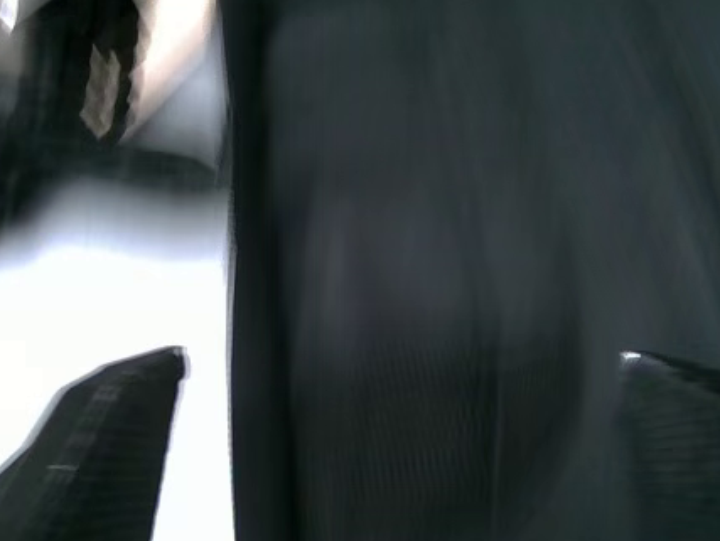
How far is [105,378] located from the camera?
0.267ft

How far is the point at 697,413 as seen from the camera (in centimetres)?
8.0

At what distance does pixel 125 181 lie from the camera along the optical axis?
0.658 feet

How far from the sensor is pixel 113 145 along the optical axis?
19.4 centimetres

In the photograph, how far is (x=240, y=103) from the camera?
0.207 metres

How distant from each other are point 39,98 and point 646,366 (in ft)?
0.599

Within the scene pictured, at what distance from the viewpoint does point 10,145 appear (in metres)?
0.193

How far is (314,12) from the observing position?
217 millimetres

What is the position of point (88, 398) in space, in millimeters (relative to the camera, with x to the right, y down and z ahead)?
(-32, 15, 76)

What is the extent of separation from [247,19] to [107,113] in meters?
0.056

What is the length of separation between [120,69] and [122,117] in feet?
0.055

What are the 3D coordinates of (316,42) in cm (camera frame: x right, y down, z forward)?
(-1.4, -7.2, 21.3)

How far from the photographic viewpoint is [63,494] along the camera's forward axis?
0.063m

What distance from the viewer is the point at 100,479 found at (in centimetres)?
7.0

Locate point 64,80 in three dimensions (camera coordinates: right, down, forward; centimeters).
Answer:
(-8.9, -5.7, 20.0)

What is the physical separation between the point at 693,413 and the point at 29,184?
19.0cm
